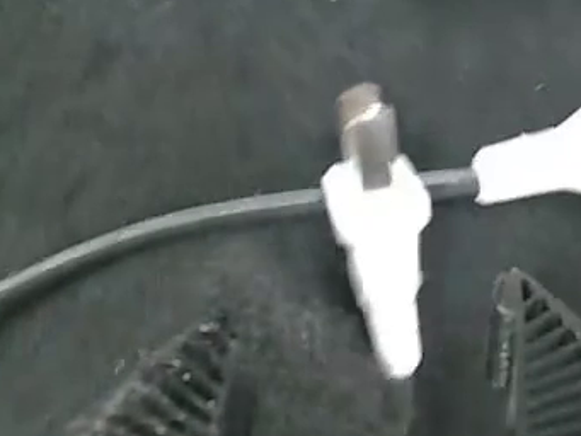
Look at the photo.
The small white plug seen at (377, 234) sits 13.3cm from the camera.
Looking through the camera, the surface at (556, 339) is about 10.9cm away.
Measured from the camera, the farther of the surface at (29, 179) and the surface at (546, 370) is the surface at (29, 179).
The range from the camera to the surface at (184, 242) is 14.5cm.
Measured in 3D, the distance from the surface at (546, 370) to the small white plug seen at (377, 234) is 4.0cm.
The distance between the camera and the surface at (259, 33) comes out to 13.9cm.
